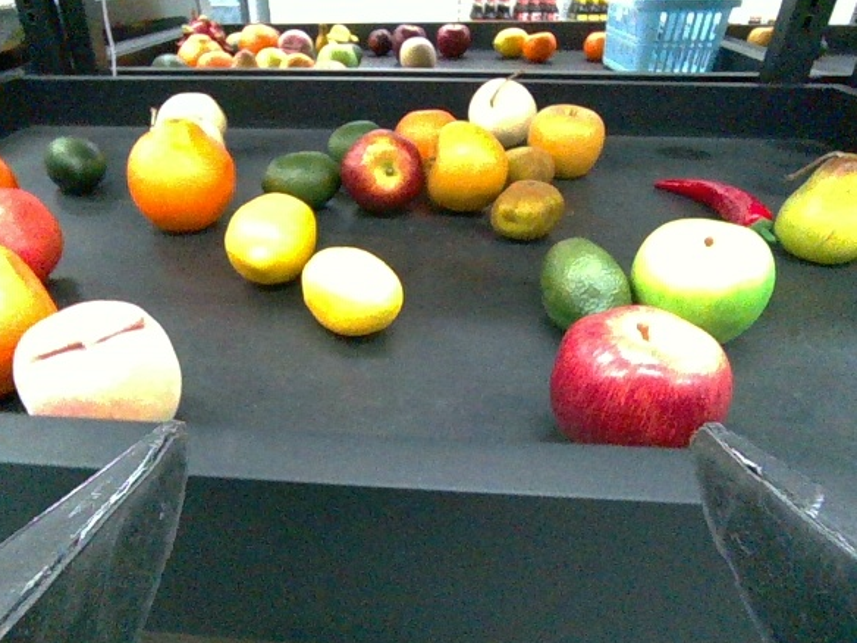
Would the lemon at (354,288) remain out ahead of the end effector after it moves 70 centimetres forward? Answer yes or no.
no
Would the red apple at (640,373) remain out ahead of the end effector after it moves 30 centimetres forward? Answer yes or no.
no
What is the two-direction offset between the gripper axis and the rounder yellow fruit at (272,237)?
left: 9.6 centimetres, down: 10.3 centimetres
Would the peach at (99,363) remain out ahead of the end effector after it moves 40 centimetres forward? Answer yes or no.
no
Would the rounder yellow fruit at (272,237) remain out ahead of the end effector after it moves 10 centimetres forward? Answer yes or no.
yes
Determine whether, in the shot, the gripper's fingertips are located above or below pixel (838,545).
above
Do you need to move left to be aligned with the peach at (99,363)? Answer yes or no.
yes
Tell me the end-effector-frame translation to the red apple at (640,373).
right: 10.2 centimetres, down: 8.0 centimetres, forward: 13.1 centimetres
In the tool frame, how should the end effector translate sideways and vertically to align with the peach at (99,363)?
left: 14.3 centimetres, down: 8.8 centimetres
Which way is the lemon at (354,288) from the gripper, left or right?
left
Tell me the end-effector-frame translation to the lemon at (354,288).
left: 3.0 centimetres, down: 11.0 centimetres, forward: 26.7 centimetres
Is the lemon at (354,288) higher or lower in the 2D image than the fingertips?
higher
